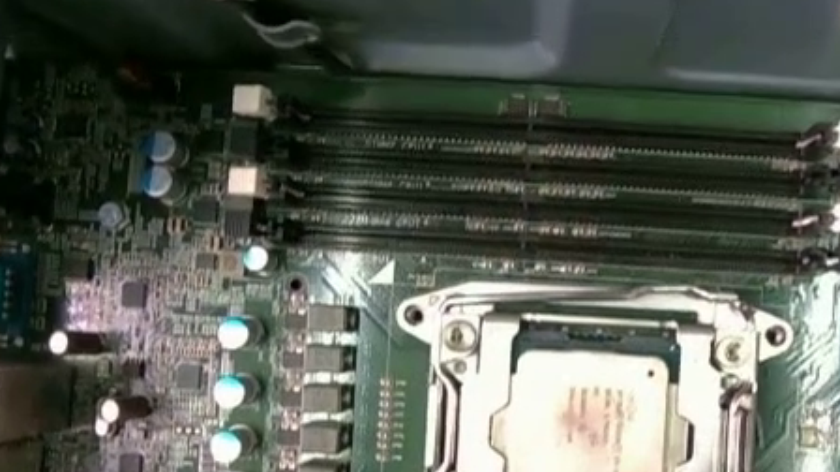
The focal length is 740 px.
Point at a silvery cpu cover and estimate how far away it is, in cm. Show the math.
Pixel: (473, 418)
Edges: (428, 430), (754, 442)
Size in pixels = √((754 - 428)² + (442 - 430)²) = 326 px
Physical size ≈ 8.3 cm
Depth = focal length · physical size / size in pixels = 740 · 8.3 / 326 = 18.8 cm
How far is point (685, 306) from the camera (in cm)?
19.2
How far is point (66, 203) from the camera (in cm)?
19.6
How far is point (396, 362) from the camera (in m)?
0.194
